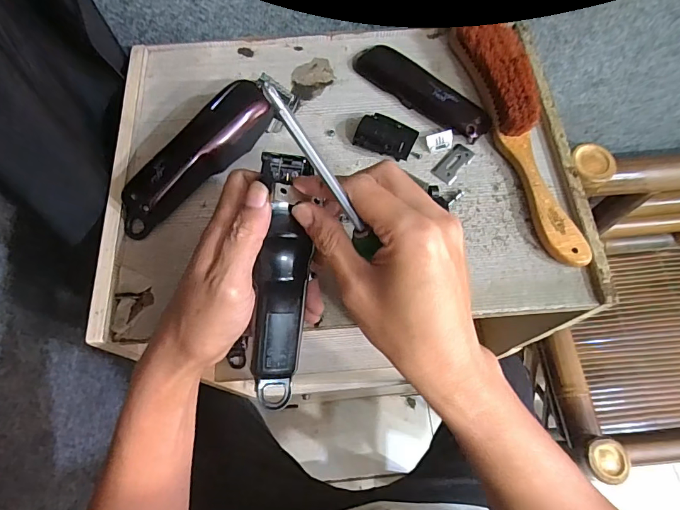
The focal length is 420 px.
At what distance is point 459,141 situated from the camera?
1.249 feet

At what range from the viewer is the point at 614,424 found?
0.885m

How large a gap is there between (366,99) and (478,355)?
0.262 m

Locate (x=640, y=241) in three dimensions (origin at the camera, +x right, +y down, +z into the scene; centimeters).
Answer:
(65.0, -2.9, 91.3)

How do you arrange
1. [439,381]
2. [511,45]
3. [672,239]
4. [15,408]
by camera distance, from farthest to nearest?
[672,239] → [15,408] → [511,45] → [439,381]

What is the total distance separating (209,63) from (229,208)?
0.222 metres

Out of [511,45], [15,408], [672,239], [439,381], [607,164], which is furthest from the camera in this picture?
[672,239]

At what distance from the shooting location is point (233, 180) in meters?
0.288

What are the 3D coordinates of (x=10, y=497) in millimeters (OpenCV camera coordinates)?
(-360, 265, 461)

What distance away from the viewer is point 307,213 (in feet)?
0.875

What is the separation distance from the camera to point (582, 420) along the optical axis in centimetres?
70.2

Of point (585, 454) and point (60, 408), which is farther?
point (585, 454)

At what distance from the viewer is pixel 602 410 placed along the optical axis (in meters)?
0.900

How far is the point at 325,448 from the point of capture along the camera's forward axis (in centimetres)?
107.9

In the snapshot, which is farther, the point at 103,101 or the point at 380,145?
the point at 103,101

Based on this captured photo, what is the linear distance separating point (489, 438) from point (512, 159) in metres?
0.231

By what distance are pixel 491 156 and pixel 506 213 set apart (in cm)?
5.7

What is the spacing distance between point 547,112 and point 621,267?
74.1cm

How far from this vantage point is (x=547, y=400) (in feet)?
2.621

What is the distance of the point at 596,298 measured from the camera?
0.324m

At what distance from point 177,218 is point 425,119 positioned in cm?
23.8

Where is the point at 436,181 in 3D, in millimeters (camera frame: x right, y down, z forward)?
(83, -64, 366)

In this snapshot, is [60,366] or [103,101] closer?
[103,101]
